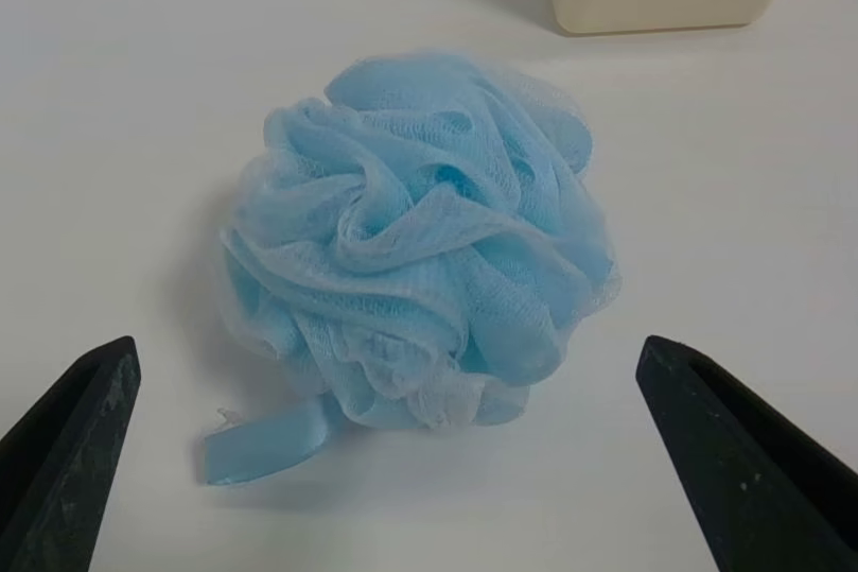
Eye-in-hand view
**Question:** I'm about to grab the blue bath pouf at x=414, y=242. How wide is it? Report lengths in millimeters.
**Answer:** about 118 millimeters

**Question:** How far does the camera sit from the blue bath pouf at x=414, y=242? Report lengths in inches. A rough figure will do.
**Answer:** about 7 inches

